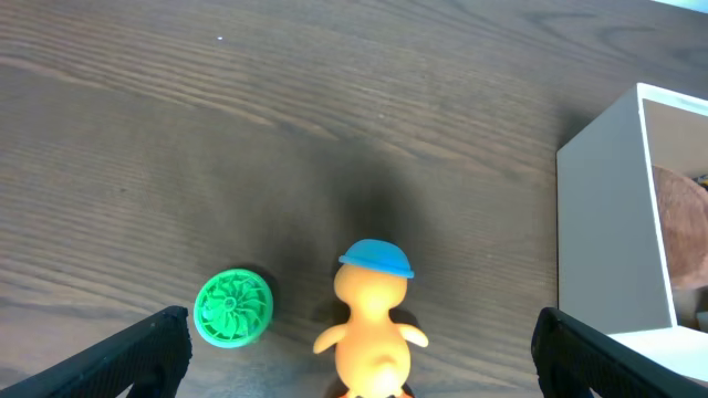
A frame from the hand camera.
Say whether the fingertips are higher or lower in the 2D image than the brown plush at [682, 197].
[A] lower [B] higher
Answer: A
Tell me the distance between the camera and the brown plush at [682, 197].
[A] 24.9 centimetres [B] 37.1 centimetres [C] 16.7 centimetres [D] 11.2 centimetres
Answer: A
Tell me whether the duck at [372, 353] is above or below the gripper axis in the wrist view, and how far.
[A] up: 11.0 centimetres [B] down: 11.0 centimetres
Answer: B
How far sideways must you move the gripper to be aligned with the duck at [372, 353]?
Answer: Right: 1.0 centimetres
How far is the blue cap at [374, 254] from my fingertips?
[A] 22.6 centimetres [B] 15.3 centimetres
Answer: B
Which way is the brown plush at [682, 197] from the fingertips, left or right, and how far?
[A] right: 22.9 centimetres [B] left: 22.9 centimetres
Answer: A
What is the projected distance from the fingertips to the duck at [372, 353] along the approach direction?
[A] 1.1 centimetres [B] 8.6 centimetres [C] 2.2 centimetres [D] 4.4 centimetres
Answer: B
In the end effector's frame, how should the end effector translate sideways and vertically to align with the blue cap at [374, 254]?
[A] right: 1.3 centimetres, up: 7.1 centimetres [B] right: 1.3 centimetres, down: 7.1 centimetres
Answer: B
